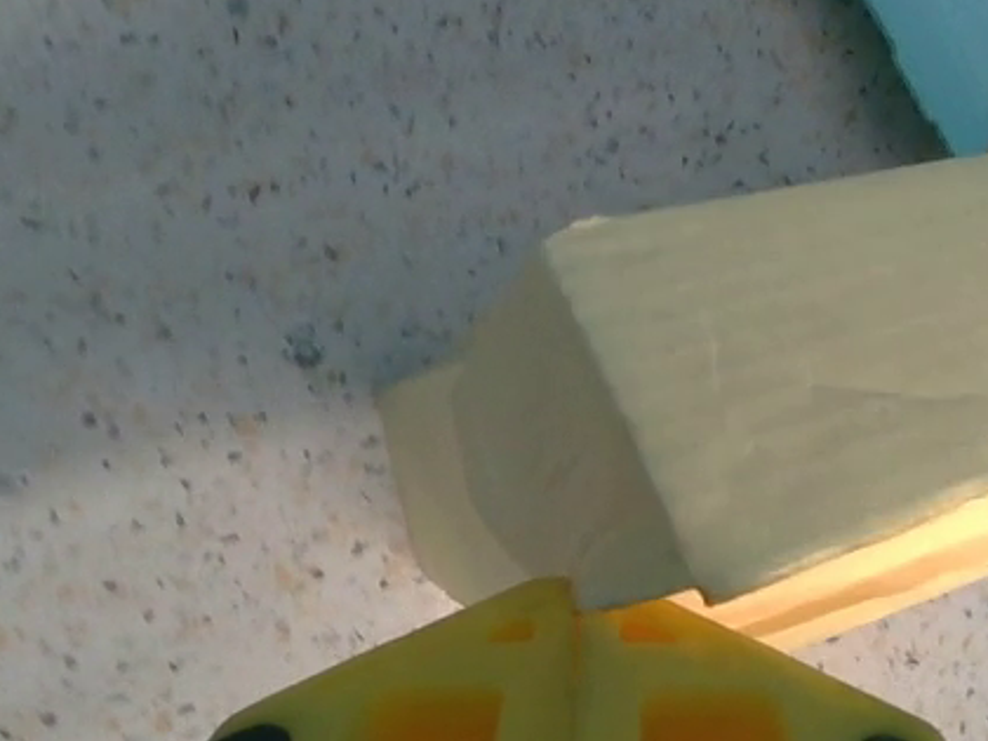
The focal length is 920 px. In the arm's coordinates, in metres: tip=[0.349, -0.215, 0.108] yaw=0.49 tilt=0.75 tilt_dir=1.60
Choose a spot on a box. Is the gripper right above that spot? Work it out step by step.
Box: at (916, 370)
Spot straight below the gripper: (389, 554)
Error right in the image ≈ 0.030 m
Error up in the image ≈ 0.026 m
Image right, in the arm's axes = (cos(yaw), sin(yaw)) = (cos(0.49), sin(0.49)) = (0.882, 0.471)
Image up, in the arm's axes = (-sin(yaw), cos(yaw)) = (-0.471, 0.882)
Move = error right × image right + error up × image up = 0.030 × (0.882, 0.471) + 0.026 × (-0.471, 0.882) = (0.014, 0.037) m
New position = tip + move = (0.349, -0.215) + (0.014, 0.037) = (0.363, -0.178) m
Length of the move = √(0.014² + 0.037²) = 0.040 m
Lined up (within 0.02 m)? 0.040 ≥ 0.02, so no
